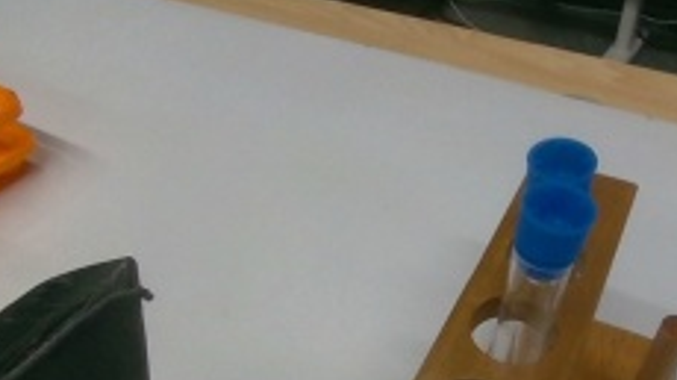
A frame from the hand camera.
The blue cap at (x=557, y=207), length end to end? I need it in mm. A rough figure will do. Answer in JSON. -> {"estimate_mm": 20}
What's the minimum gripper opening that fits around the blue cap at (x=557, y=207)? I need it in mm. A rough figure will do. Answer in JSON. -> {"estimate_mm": 14}
